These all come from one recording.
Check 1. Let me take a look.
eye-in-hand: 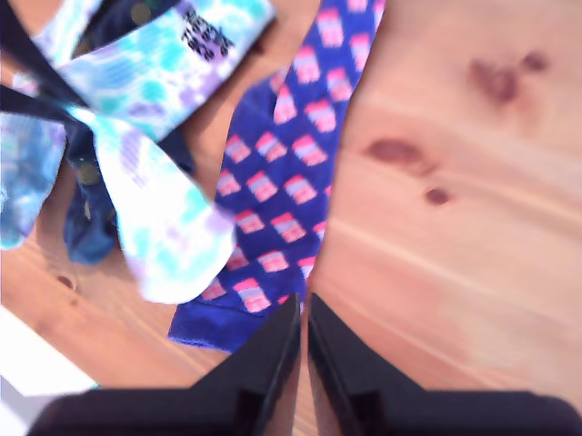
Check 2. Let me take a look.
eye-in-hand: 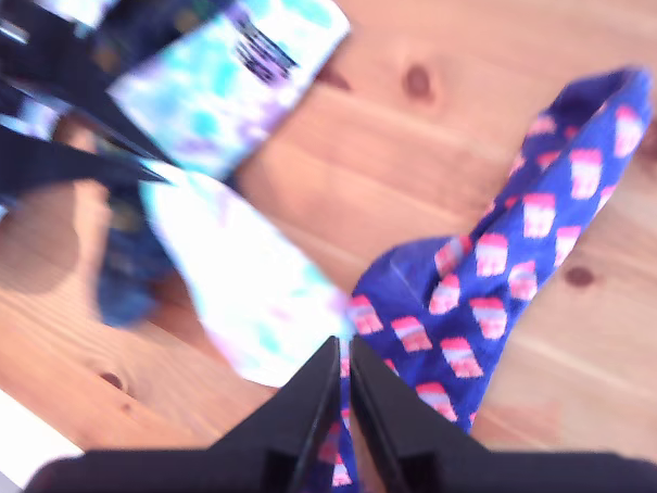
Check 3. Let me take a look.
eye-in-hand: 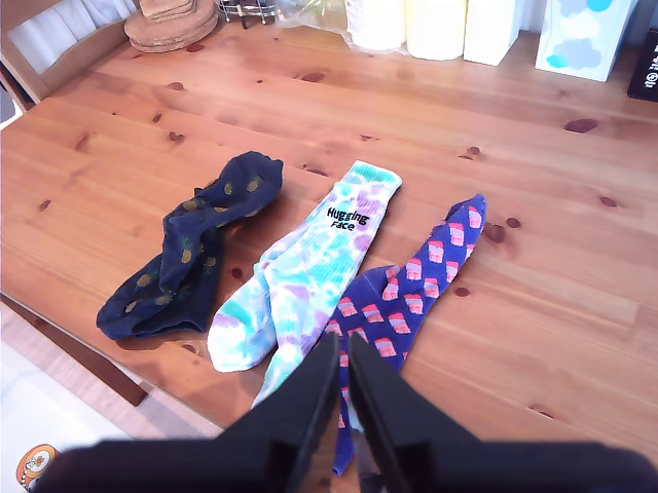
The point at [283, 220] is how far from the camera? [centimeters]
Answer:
56.8
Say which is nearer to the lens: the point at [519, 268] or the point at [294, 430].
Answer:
point at [294, 430]
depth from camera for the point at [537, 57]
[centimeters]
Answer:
67.5
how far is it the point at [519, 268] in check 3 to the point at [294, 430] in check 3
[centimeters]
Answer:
43.8
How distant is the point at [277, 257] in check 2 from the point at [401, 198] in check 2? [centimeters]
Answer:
8.4
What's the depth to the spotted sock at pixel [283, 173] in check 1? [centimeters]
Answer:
27.4
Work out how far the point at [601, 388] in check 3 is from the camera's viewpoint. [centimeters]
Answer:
39.0
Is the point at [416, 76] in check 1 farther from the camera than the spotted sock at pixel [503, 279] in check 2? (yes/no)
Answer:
yes
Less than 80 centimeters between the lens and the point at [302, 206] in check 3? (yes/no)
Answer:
yes
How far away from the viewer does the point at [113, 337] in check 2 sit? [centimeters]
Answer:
31.6
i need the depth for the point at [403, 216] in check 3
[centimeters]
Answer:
54.2
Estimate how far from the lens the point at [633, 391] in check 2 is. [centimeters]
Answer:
24.2
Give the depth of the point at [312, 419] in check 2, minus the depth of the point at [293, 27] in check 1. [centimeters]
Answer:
-23.9
